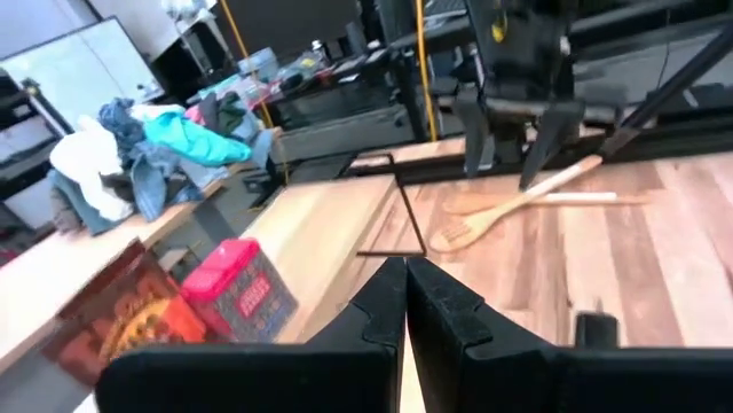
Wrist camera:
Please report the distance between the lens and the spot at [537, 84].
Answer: Roughly 0.332 m from the viewpoint.
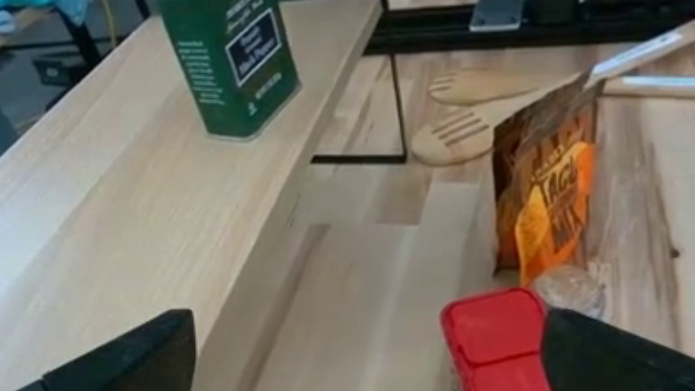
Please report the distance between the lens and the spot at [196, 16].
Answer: Roughly 0.276 m from the viewpoint.
